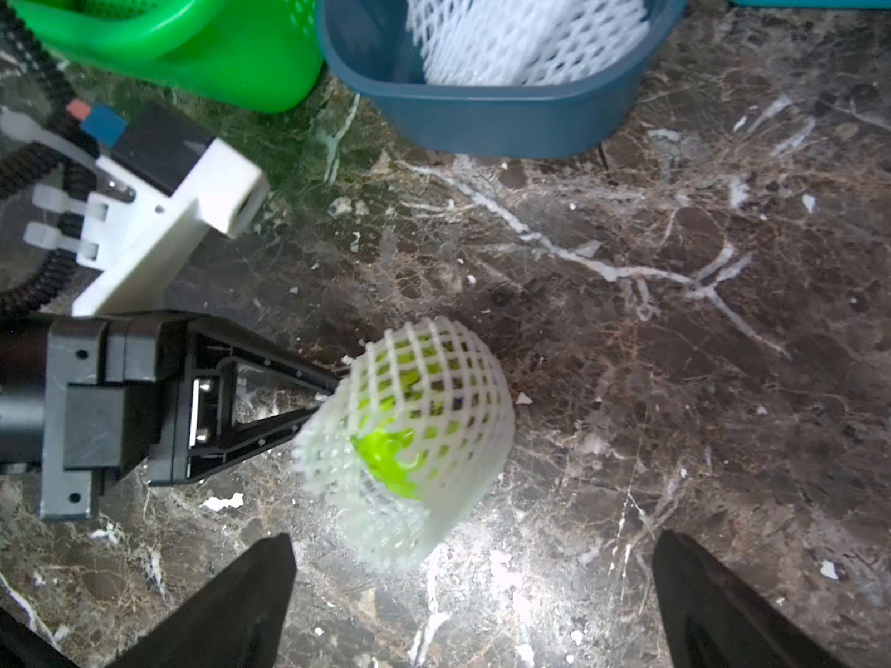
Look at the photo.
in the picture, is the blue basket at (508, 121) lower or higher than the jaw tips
higher
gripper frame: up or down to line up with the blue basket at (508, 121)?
up
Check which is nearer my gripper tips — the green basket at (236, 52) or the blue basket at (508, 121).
the blue basket
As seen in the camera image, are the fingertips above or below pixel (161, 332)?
below
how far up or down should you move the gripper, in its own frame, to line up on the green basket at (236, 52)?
up: 128 mm
